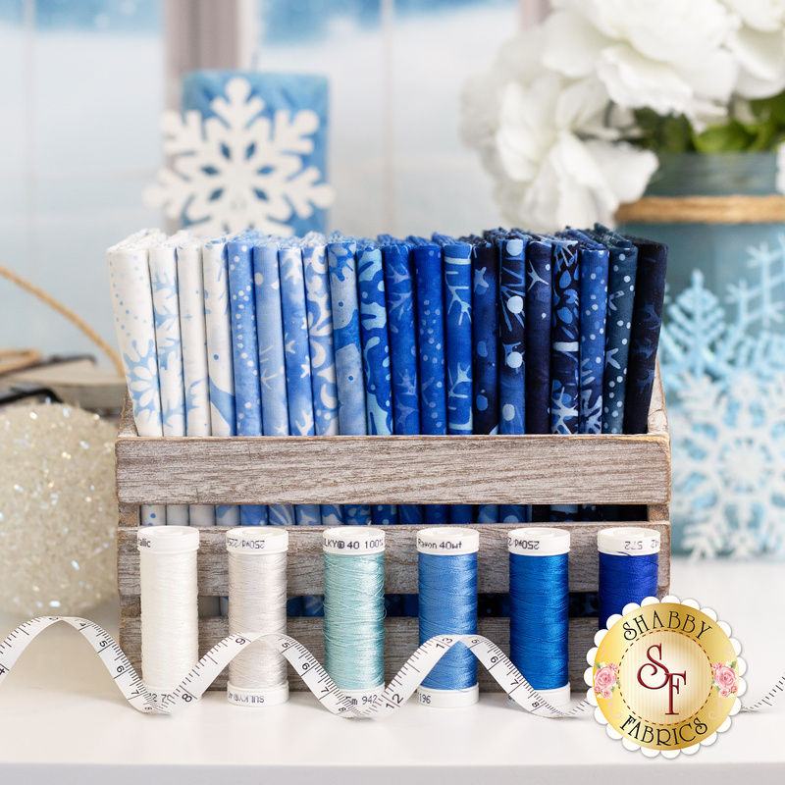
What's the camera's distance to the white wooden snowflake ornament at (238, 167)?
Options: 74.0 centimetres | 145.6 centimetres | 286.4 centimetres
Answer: 74.0 centimetres
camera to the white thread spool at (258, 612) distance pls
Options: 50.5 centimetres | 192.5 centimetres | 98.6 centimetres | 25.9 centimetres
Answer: 50.5 centimetres
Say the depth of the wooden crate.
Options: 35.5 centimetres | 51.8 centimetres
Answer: 51.8 centimetres
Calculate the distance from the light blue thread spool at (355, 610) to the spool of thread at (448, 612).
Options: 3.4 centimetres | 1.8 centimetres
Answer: 3.4 centimetres
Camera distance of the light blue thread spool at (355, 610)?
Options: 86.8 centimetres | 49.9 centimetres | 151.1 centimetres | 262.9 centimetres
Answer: 49.9 centimetres
